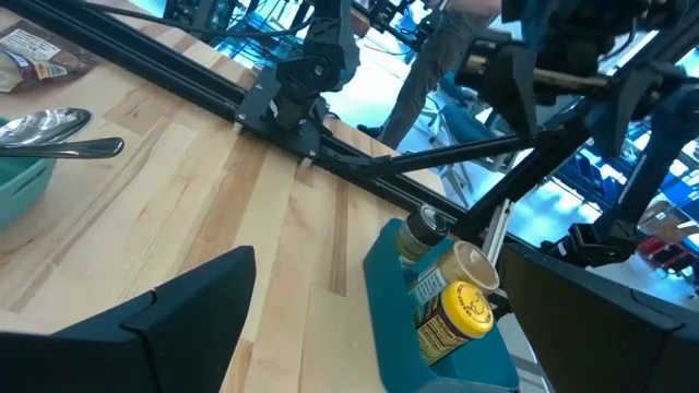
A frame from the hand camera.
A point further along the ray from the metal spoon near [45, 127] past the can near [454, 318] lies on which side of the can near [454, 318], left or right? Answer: right
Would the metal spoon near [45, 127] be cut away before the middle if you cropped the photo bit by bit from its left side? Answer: yes
